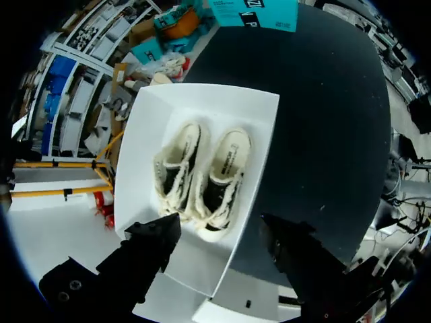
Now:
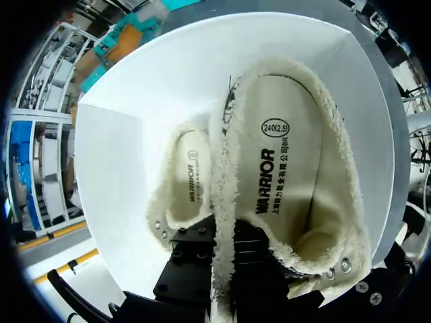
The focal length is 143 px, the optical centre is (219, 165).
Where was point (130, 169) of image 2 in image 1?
[156, 133]
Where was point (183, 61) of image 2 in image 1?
[197, 93]
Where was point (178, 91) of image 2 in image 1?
[195, 102]
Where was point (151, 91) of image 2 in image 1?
[181, 98]
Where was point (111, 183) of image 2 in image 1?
[143, 136]
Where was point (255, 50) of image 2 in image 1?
[229, 97]
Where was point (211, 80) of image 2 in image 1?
[211, 103]
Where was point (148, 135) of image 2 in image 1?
[173, 118]
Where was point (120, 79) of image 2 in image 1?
[167, 89]
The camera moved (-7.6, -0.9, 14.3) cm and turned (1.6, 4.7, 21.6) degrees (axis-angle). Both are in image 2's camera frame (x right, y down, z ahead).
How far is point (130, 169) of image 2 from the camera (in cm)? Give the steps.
In image 1: (156, 133)
Lens distortion: too large to triangulate
Depth ≈ 19.9 cm
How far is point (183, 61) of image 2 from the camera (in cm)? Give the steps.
In image 1: (197, 93)
Lens distortion: too large to triangulate
Depth ≈ 10.1 cm
